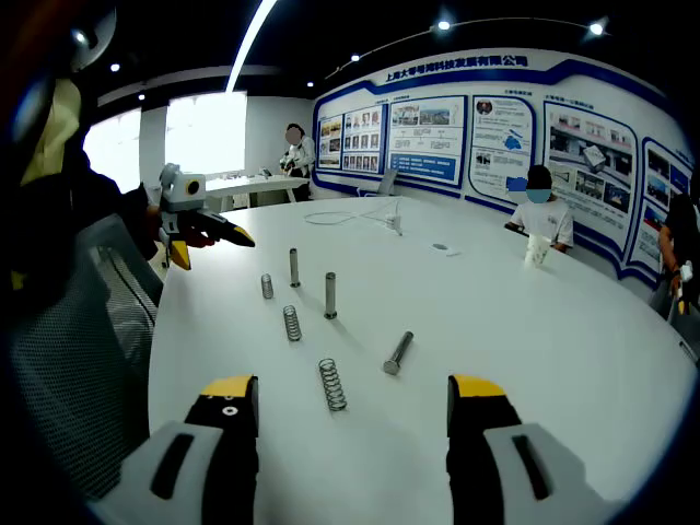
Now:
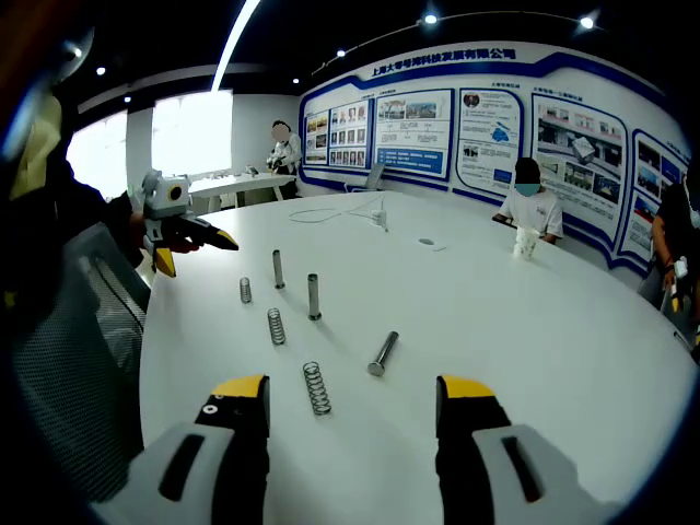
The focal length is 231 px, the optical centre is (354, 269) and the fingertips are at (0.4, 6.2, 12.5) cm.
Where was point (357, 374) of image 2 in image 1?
[372, 372]
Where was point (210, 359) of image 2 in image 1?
[223, 353]
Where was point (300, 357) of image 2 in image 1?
[315, 354]
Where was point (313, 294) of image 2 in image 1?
[330, 293]
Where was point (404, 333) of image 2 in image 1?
[418, 333]
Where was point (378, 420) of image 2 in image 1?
[392, 418]
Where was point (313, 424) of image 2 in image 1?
[327, 421]
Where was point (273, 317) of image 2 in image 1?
[289, 314]
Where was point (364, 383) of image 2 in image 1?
[379, 381]
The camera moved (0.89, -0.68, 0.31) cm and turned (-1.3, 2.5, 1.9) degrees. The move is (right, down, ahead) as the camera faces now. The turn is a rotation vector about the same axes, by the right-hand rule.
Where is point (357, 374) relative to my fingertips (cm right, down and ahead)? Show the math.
Match in image 1: (372, 372)
Lens distortion: small
Corrected for the turn = (372, 372) rotated by (1.3, -2.5, -1.9) degrees = (365, 365)
Shift in y = 365 - 374 = -9 px, too small to triangulate
Estimated depth ≈ 20.8 cm
Right of the camera ≈ 0.3 cm
Down from the camera ≈ 10.2 cm
Offset = (right, down, depth) - fingertips = (0.3, 10.2, 20.8) - (0.4, 6.2, 12.5) = (-0.1, 4.0, 8.3) cm
If I closed now, would that point be between the fingertips? no
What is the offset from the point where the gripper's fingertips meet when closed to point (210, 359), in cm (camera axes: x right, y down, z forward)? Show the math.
Match in image 1: (223, 353)
Lens distortion: too large to triangulate
Estimated depth ≈ 20.2 cm
Right of the camera ≈ -15.6 cm
Down from the camera ≈ 9.7 cm
Offset = (right, down, depth) - fingertips = (-15.6, 9.7, 20.2) - (0.4, 6.2, 12.5) = (-16.0, 3.5, 7.7) cm
If I closed now, would that point be between the fingertips? no
